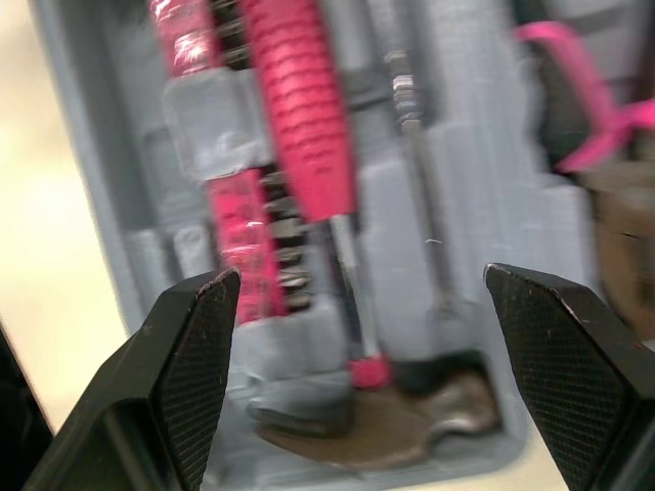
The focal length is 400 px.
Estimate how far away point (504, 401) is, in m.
0.12
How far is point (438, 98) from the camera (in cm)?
11.6
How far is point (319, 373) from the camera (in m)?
0.13
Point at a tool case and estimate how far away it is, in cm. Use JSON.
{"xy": [517, 214], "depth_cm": 11.6}
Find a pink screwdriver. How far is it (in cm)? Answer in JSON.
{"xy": [294, 63], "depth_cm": 11.5}
